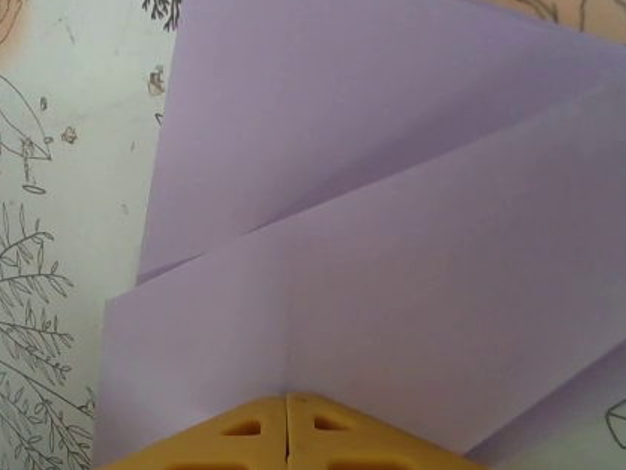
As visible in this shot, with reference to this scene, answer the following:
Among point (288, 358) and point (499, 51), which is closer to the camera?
point (499, 51)

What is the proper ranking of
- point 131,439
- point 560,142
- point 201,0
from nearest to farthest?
point 560,142 < point 201,0 < point 131,439

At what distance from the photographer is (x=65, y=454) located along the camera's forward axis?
0.137 meters

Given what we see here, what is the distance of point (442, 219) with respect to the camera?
7.1 centimetres

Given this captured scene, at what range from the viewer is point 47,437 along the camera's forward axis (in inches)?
5.50

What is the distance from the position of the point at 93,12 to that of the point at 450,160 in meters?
0.068

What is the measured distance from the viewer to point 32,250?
0.410 feet

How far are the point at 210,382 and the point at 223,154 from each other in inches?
1.54

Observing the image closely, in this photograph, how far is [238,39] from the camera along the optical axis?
0.081 meters

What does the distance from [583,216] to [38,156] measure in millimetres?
100

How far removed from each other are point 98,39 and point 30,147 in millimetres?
31

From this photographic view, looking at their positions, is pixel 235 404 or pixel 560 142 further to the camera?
pixel 235 404

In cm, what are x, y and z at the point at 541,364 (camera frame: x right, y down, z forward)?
(2.6, 1.5, 6.9)

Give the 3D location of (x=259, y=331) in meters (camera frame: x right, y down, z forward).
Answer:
(-0.008, 0.015, 0.091)

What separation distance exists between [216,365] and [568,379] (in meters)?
0.054

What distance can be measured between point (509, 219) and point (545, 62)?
1.7cm

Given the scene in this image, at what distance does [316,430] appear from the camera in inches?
3.16

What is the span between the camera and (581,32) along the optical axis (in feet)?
0.202

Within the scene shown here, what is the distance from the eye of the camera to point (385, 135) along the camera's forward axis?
7.3cm

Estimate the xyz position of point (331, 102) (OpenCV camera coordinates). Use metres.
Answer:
(0.002, -0.017, 0.076)

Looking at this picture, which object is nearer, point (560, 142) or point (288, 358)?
point (560, 142)

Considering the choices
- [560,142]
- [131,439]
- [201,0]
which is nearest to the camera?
[560,142]

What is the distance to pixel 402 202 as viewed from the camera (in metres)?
0.073
